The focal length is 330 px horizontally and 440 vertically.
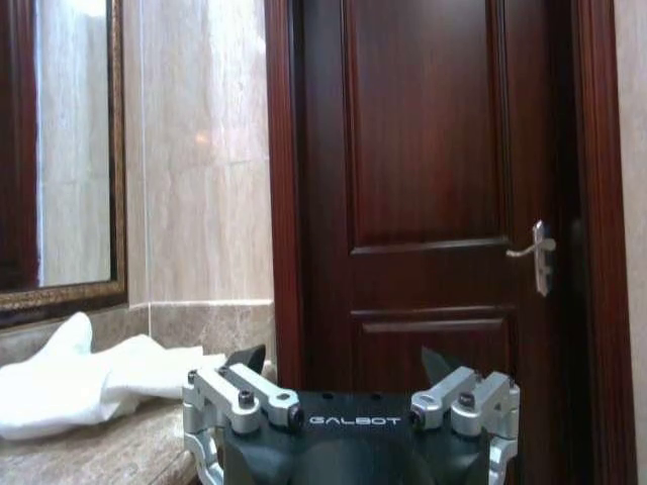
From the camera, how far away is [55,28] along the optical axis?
101.8cm

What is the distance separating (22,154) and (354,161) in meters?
1.024

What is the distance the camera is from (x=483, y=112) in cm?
86.2

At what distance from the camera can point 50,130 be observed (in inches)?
39.80

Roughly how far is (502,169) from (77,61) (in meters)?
1.247

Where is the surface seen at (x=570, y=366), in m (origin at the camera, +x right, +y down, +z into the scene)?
(0.594, 0.220, 0.792)

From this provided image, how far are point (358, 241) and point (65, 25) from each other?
1019 millimetres

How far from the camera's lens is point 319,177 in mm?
942

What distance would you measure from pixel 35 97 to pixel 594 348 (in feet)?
5.308

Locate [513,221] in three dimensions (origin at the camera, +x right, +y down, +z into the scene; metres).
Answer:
(0.480, -0.046, 0.841)

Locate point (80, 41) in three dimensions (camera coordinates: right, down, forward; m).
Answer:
(-0.740, -0.461, 0.994)

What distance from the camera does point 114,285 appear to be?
30.02 inches

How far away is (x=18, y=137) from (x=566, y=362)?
63.59 inches

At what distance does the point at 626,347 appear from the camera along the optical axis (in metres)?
0.693

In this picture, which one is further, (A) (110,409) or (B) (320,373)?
(B) (320,373)

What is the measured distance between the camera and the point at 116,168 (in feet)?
2.746

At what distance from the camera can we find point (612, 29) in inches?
28.19

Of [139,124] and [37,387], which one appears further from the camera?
[139,124]

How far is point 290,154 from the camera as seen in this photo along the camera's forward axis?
84.7 centimetres

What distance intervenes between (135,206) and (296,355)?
525 millimetres
